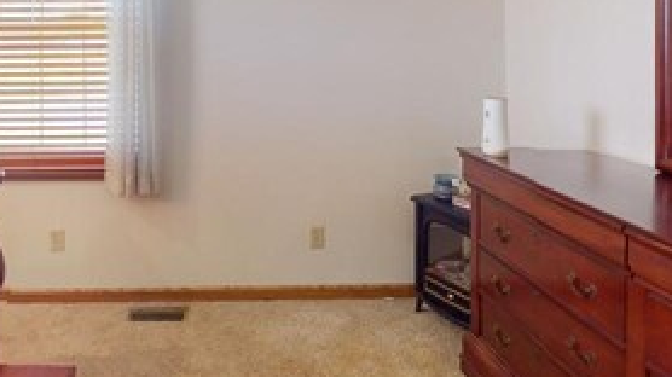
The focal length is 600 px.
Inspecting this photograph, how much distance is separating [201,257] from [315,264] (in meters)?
0.59

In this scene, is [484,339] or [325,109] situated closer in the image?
[484,339]

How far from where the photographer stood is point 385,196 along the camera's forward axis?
10.7ft

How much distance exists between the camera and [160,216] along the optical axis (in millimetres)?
3046

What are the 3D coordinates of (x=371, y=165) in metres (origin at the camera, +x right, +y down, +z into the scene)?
(0.15, -0.14, 3.23)

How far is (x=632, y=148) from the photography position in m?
2.44

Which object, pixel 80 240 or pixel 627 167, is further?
pixel 80 240

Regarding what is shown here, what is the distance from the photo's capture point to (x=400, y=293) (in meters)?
3.34

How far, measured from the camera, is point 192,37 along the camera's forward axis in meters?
2.92

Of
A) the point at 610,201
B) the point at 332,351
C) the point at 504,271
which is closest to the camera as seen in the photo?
the point at 610,201

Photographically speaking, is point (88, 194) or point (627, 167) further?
point (88, 194)

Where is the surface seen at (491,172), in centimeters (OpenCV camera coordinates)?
(52, -7, 229)

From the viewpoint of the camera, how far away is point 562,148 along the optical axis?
2.85 m

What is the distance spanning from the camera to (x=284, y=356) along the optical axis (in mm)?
2627

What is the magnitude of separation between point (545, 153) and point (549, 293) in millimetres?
708

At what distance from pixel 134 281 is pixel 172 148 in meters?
0.72

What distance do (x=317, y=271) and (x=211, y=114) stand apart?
0.99 metres

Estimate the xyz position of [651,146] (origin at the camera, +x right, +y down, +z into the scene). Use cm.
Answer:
(106, -17, 235)

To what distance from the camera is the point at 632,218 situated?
1.66 m

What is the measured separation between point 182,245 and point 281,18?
50.6 inches

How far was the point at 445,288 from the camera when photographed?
2960 mm

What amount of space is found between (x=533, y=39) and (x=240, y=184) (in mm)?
1583

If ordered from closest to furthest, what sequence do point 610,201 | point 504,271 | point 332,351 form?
point 610,201 → point 504,271 → point 332,351
